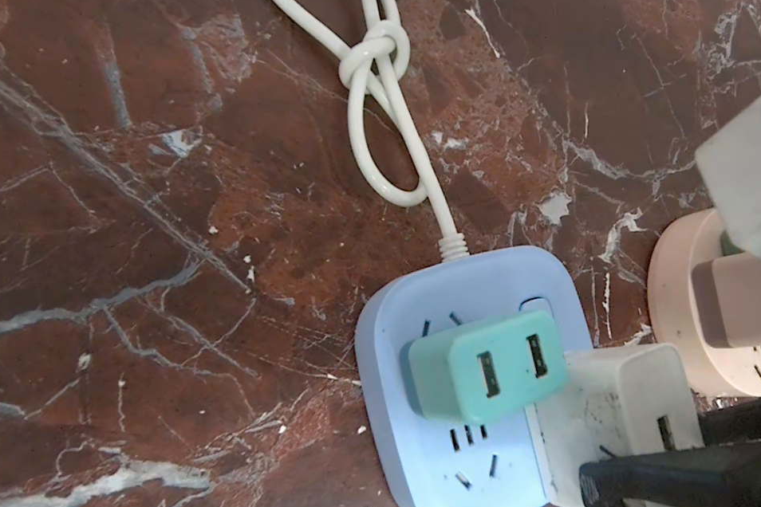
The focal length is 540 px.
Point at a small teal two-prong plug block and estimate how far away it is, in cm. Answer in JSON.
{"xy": [490, 364], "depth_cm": 16.2}
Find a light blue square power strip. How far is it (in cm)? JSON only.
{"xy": [464, 477], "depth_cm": 20.1}
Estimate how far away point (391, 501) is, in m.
0.218
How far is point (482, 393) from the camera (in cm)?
15.9
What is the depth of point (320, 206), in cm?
22.3
